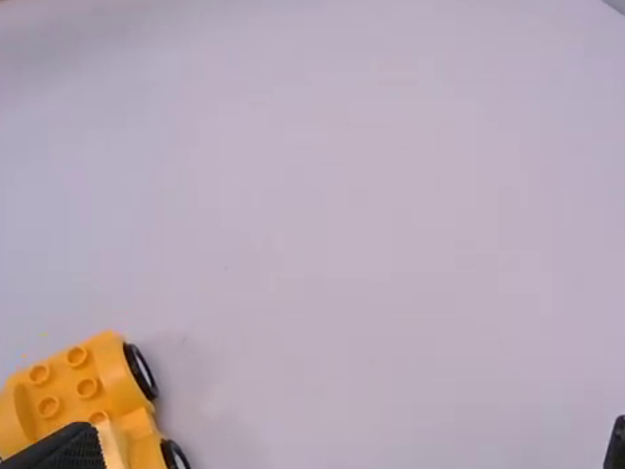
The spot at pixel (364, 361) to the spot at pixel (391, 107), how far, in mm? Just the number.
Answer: 170
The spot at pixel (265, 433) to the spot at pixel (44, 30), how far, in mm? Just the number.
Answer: 339
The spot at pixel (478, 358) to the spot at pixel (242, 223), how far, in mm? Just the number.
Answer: 143
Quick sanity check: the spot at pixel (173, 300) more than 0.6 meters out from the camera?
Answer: No
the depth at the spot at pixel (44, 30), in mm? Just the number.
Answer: 400
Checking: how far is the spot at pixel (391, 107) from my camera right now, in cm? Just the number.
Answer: 33.7
